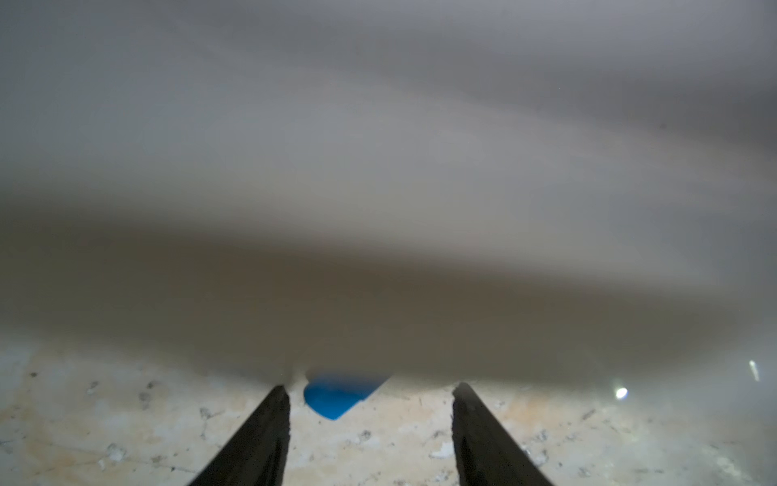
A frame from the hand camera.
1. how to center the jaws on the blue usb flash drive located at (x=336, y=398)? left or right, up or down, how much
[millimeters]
Approximately 17 mm left and 6 mm down.
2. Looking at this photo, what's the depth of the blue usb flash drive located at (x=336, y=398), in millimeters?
It's about 101 mm away.
